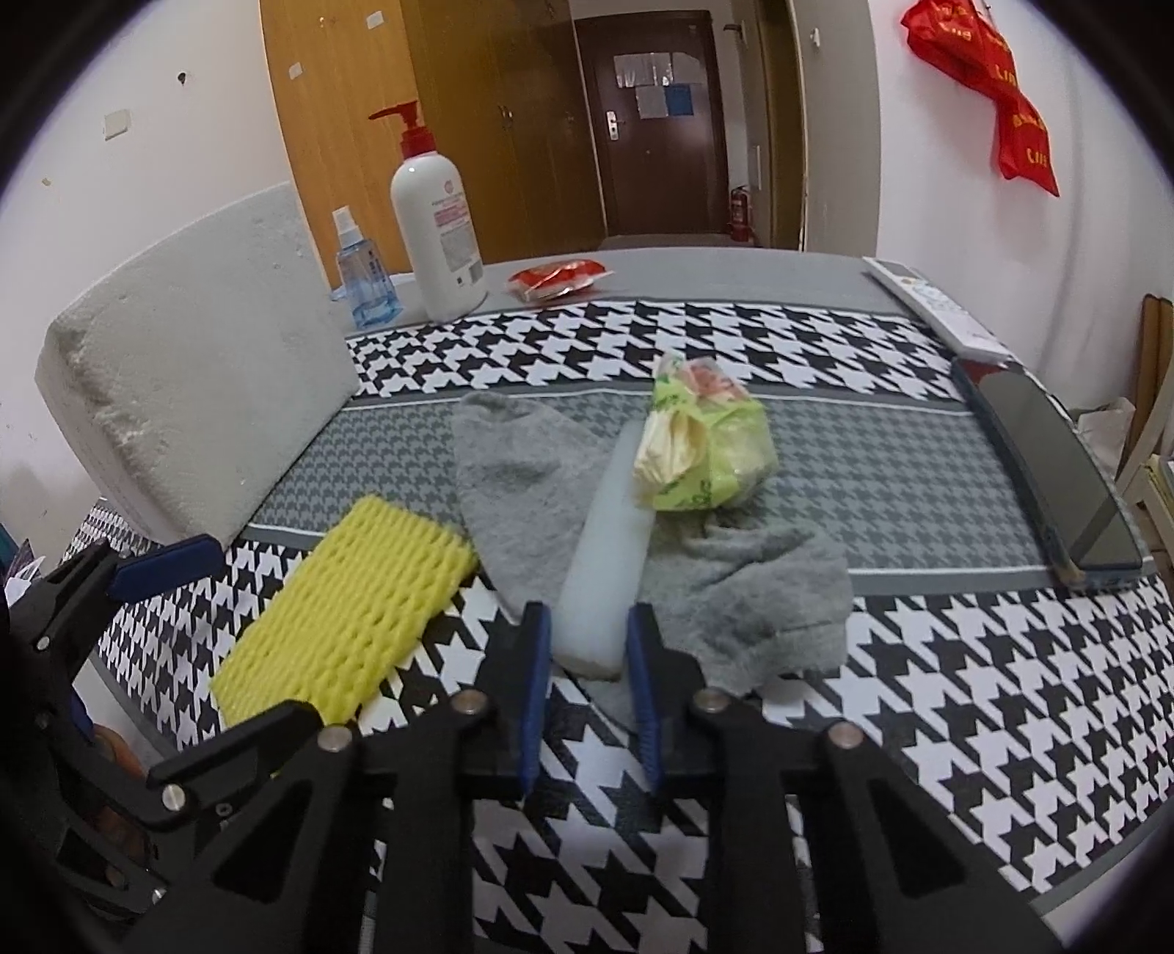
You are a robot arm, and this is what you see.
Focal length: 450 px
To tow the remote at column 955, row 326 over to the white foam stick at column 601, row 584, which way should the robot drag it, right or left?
Left
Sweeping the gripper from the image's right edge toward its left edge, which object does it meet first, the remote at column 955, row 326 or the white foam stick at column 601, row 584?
The remote
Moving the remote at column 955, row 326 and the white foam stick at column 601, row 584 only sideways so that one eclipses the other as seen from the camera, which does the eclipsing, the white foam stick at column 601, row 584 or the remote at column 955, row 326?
The white foam stick
